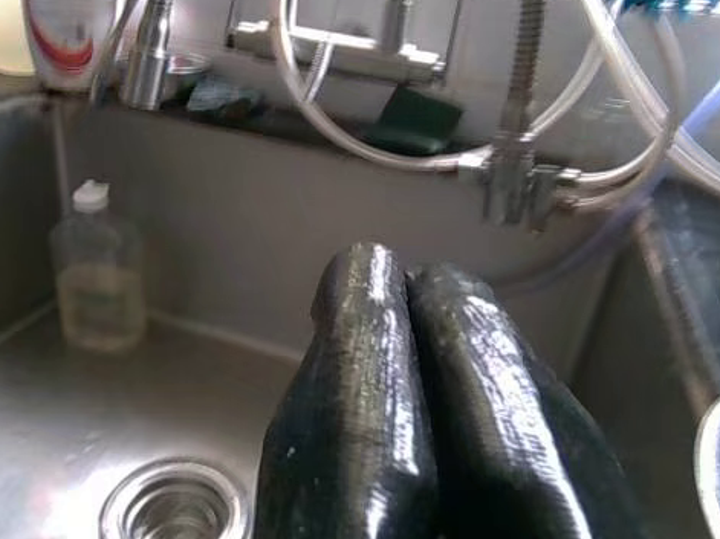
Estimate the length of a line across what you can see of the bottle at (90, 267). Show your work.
Real size ≈ 7.9 cm
Endpoints: (57, 271), (141, 262)
Apparent size = √((141 − 57)² + (271 − 262)²) = 84 px
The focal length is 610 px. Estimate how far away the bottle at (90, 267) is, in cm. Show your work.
Distance from the camera = focal length × real size ÷ apparent size = 610 × 7.9 ÷ 84 = 57.4 cm
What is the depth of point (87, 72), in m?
0.574
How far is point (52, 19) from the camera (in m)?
0.561
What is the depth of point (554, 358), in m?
0.503
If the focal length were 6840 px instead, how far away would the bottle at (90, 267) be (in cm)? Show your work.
Distance from the camera = focal length × real size ÷ apparent size = 6840 × 7.9 ÷ 84 = 643.3 cm
